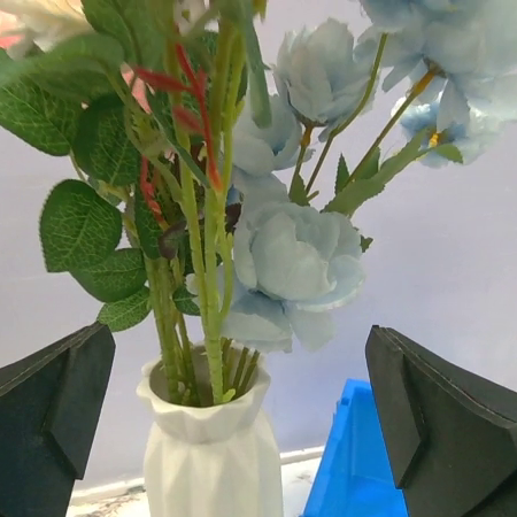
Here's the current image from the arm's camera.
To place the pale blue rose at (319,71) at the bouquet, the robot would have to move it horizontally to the left in the image.
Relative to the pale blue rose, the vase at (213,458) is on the left in the image.
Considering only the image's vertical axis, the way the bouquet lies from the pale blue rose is down.
